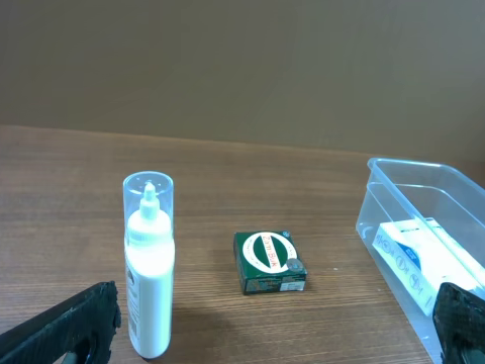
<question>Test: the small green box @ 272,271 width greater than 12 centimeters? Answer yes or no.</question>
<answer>no</answer>
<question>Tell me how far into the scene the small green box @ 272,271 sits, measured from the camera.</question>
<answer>31.4 centimeters</answer>
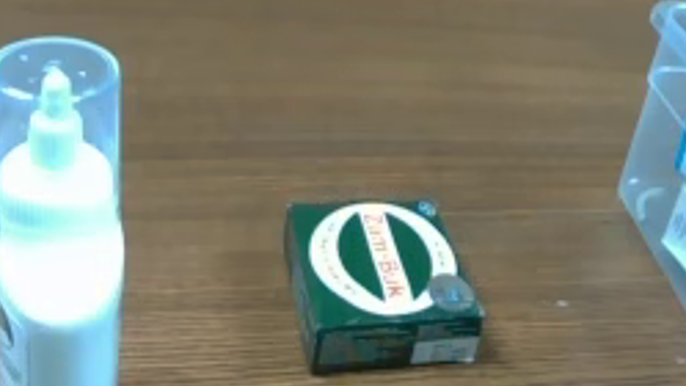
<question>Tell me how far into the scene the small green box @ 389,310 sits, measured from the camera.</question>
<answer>31.4 centimeters</answer>
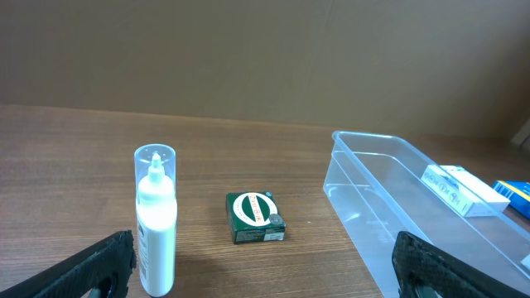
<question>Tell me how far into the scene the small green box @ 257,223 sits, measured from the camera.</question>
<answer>31.7 centimeters</answer>
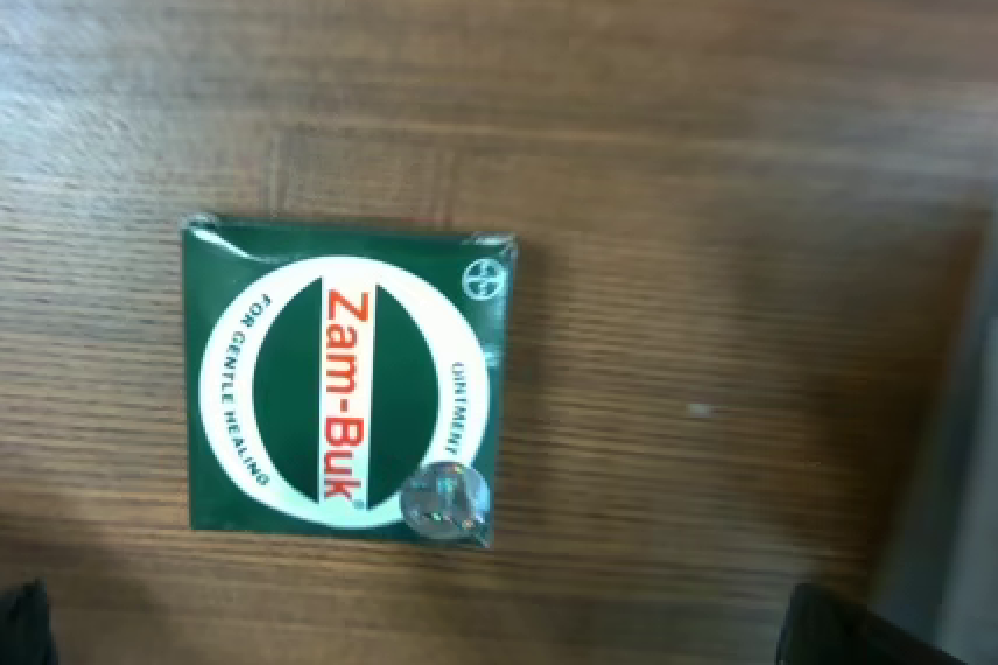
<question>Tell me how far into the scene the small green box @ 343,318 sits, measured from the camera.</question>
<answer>14.4 centimeters</answer>
